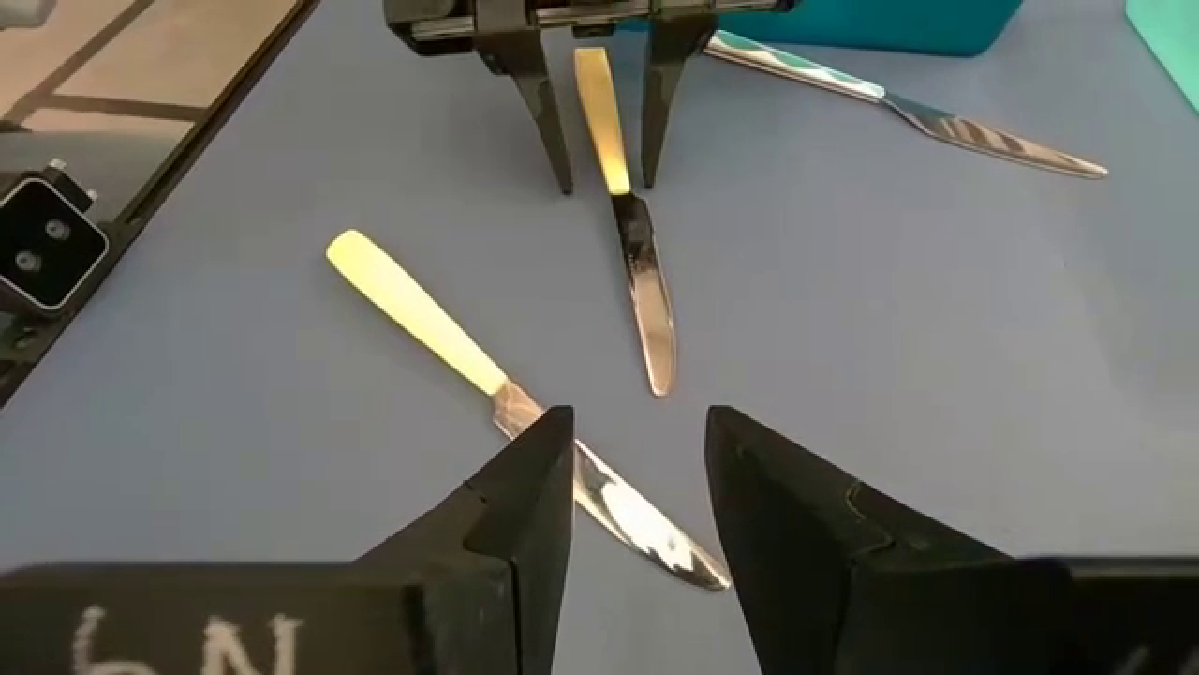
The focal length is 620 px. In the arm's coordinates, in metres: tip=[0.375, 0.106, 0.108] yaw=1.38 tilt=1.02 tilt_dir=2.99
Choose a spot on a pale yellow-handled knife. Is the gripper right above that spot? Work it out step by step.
Pale yellow-handled knife: pixel (619, 507)
Spot straight below the gripper: (653, 604)
Offset right in the picture ≈ -0.010 m
Offset up in the picture ≈ 0.032 m
Picture right, in the arm's axes = (cos(yaw), sin(yaw)) = (cos(1.38), sin(1.38)) = (0.190, 0.982)
Picture up, in the arm's axes = (-sin(yaw), cos(yaw)) = (-0.982, 0.190)
Move = offset right × picture right + offset up × picture up = -0.010 × (0.190, 0.982) + 0.032 × (-0.982, 0.190) = (-0.033, -0.004) m
Target = tip + move = (0.375, 0.106) + (-0.033, -0.004) = (0.342, 0.102) m
Distance to move = √((-0.033)² + (-0.004)²) = 0.033 m
Lined up (within 0.02 m)? 0.033 ≥ 0.02, so no
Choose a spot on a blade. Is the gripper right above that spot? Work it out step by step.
Blade: pixel (956, 130)
Spot straight below the gripper: (653, 604)
Offset right in the picture ≈ 0.171 m
Offset up in the picture ≈ 0.227 m
Picture right, in the arm's axes = (cos(yaw), sin(yaw)) = (cos(1.38), sin(1.38)) = (0.190, 0.982)
Picture up, in the arm's axes = (-sin(yaw), cos(yaw)) = (-0.982, 0.190)
Move = offset right × picture right + offset up × picture up = 0.171 × (0.190, 0.982) + 0.227 × (-0.982, 0.190) = (-0.190, 0.211) m
Target = tip + move = (0.375, 0.106) + (-0.190, 0.211) = (0.185, 0.317) m
Distance to move = √((-0.190)² + 0.211²) = 0.284 m
Lined up (within 0.02 m)? 0.284 ≥ 0.02, so no
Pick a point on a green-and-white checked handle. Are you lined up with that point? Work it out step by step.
Green-and-white checked handle: pixel (731, 47)
Spot straight below the gripper: (653, 604)
Offset right in the picture ≈ 0.063 m
Offset up in the picture ≈ 0.297 m
Picture right, in the arm's axes = (cos(yaw), sin(yaw)) = (cos(1.38), sin(1.38)) = (0.190, 0.982)
Picture up, in the arm's axes = (-sin(yaw), cos(yaw)) = (-0.982, 0.190)
Move = offset right × picture right + offset up × picture up = 0.063 × (0.190, 0.982) + 0.297 × (-0.982, 0.190) = (-0.280, 0.118) m
Target = tip + move = (0.375, 0.106) + (-0.280, 0.118) = (0.095, 0.224) m
Distance to move = √((-0.280)² + 0.118²) = 0.304 m
Lined up (within 0.02 m)? 0.304 ≥ 0.02, so no
